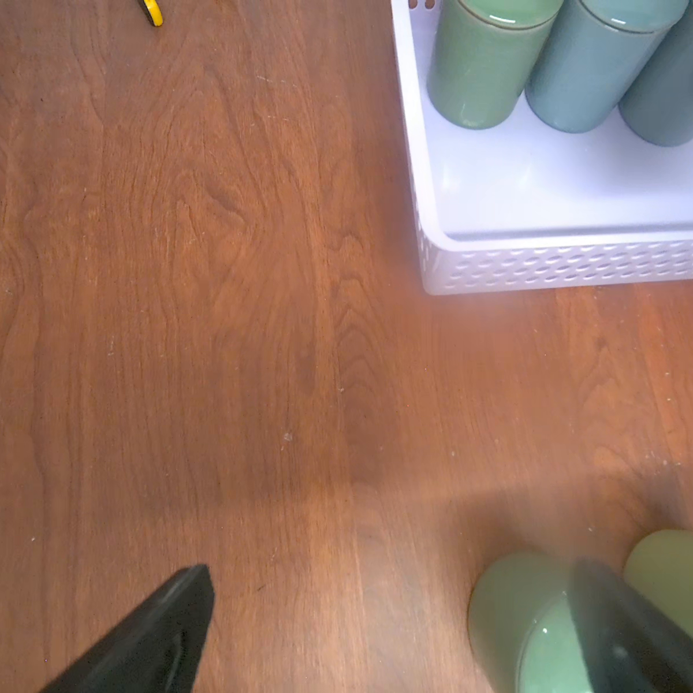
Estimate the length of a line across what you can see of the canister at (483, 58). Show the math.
Real size ~ 7.3 cm
Edge pixels: (434, 51), (532, 66)
Apparent size = sqrt((532 - 434)**2 + (66 - 51)**2) = 99 px
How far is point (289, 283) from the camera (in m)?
0.28
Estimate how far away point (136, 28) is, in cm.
31.7
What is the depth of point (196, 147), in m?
0.30
